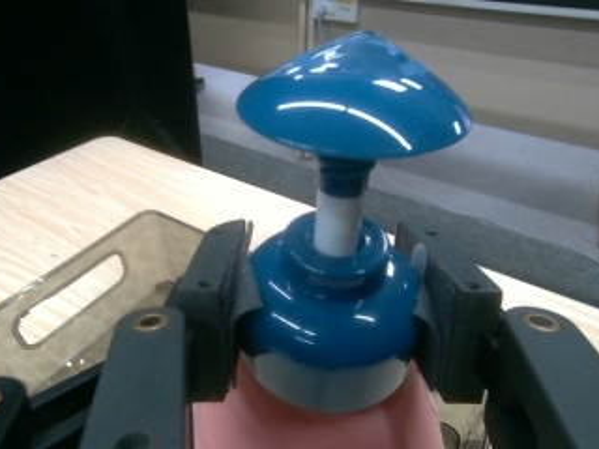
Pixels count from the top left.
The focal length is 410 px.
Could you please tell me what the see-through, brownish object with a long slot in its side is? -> A plastic bin
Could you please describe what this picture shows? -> A dark gripper is holding a glossy blue and white object with a wide cap above a pink surface, with a see-through bin and a light wood-look table nearby.
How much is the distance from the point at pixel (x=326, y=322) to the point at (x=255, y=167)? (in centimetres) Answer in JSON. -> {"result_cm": 180.8}
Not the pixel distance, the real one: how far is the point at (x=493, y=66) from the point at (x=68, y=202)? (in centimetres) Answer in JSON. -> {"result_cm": 132.7}
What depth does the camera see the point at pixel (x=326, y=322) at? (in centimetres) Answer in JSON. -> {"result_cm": 7.5}
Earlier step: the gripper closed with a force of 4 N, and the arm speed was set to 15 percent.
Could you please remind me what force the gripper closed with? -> 4 N
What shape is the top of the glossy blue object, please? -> It is a wide, rounded cap that rises to a blunt point, like a mushroom cap.
